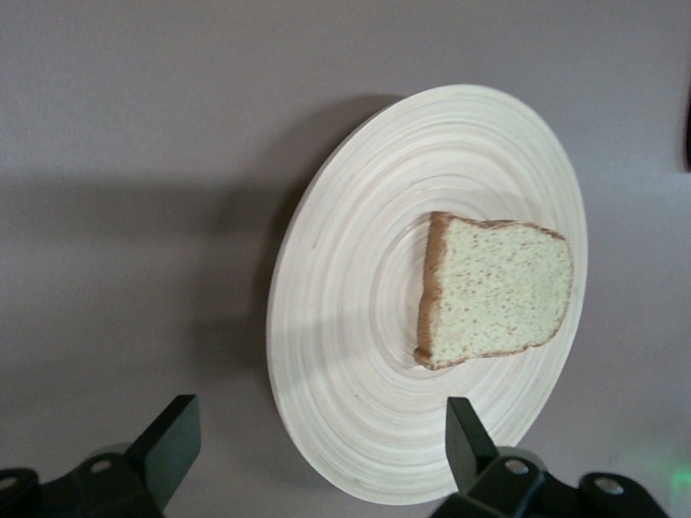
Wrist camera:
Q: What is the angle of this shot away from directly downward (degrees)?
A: 33 degrees
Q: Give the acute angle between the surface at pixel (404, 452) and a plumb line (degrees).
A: 76 degrees
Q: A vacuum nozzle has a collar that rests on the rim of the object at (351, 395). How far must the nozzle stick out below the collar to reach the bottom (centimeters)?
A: 3.1 centimeters
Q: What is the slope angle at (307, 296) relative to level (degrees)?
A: 23 degrees
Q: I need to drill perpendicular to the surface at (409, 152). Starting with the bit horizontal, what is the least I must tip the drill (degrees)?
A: 68 degrees
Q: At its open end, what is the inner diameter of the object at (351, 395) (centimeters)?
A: 28.9 centimeters
